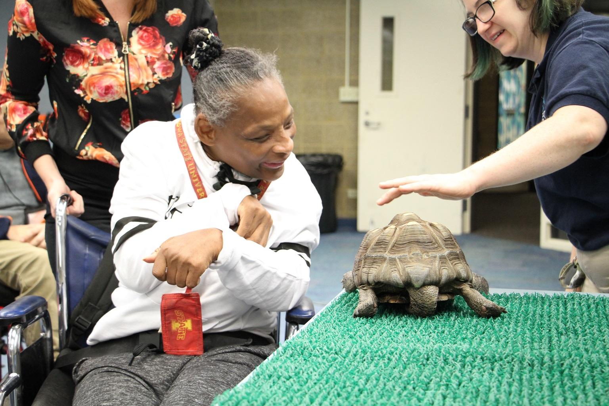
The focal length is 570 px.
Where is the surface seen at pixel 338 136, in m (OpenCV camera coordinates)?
(0.44, -0.85, 7.36)

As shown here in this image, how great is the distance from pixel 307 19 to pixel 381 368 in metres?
6.65

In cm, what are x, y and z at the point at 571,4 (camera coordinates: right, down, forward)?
(66, -49, 142)

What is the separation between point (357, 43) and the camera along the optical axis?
7.13 meters

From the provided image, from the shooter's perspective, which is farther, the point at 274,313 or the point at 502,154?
the point at 274,313

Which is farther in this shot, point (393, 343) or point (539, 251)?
point (539, 251)

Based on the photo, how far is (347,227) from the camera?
7.50 meters

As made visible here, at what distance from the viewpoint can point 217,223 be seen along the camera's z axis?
142cm

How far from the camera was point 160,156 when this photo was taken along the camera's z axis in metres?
1.55

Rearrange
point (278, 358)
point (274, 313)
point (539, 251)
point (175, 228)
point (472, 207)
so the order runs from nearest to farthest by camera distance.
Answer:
1. point (278, 358)
2. point (175, 228)
3. point (274, 313)
4. point (539, 251)
5. point (472, 207)

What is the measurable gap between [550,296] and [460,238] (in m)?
5.24

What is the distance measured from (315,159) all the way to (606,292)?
5.44m

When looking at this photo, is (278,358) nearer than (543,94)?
Yes

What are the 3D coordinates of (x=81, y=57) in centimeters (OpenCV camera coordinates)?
(-71, -47, 183)

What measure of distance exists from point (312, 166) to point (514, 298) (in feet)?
18.1

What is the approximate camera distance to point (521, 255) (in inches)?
227

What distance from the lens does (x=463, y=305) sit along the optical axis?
4.92 feet

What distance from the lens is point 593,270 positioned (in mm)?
1640

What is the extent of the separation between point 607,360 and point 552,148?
0.43m

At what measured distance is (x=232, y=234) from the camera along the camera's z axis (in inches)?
54.0

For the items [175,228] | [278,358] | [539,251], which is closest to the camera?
[278,358]

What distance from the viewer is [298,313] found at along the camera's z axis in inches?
61.1

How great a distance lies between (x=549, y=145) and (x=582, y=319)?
46 centimetres
